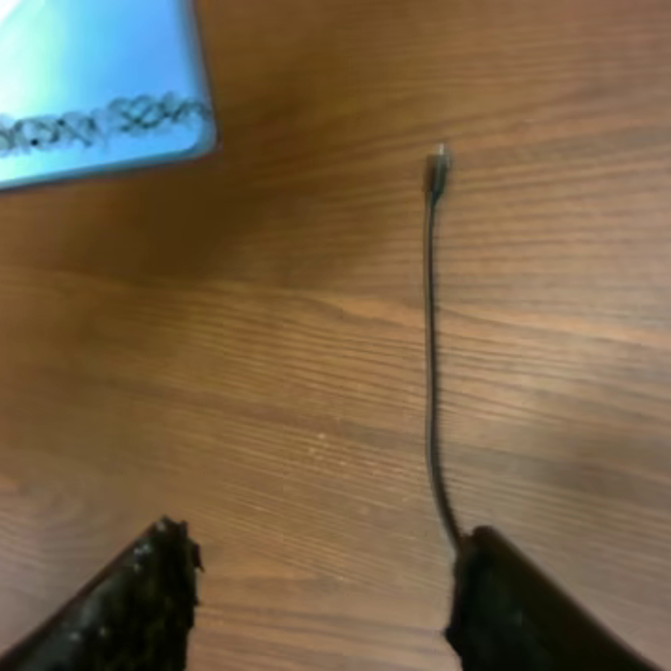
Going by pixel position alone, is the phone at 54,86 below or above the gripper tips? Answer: above
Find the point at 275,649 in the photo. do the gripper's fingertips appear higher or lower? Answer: higher
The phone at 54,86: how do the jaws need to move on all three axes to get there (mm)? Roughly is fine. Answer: 73 to the left, 65 up, 93 forward
